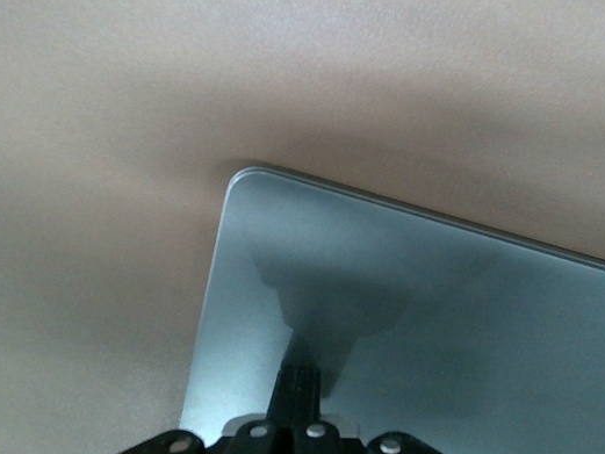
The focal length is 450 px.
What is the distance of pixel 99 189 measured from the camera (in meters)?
0.145

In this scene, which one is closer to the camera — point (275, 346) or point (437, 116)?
point (437, 116)

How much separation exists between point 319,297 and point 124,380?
85 mm

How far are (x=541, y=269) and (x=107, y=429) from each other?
0.176 metres

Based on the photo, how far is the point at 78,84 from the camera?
0.435 feet

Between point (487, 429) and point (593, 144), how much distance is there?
0.110 metres

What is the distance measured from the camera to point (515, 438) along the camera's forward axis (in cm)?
16.8

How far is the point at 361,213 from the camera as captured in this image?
13.6 cm

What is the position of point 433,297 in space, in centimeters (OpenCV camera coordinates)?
(4.3, 2.3, 14.6)

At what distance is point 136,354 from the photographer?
0.555 feet

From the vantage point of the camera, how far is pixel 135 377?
0.569 feet

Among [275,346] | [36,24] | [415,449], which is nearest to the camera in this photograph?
[415,449]

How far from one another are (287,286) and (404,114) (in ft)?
0.214

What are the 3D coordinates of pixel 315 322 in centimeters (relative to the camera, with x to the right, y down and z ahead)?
(0.4, 3.2, 15.3)

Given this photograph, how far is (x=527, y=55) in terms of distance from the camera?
0.120m

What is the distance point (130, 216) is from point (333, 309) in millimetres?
73

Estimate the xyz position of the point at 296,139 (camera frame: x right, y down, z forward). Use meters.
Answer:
(-0.002, -0.026, 0.134)

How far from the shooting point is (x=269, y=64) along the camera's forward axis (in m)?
0.126

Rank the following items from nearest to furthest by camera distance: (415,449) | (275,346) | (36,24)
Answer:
(415,449) → (36,24) → (275,346)

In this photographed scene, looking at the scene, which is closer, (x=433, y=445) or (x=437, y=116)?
(x=437, y=116)

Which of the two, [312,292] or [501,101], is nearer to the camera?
[501,101]

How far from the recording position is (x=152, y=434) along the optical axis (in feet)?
0.606

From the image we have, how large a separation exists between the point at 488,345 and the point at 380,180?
7.0cm
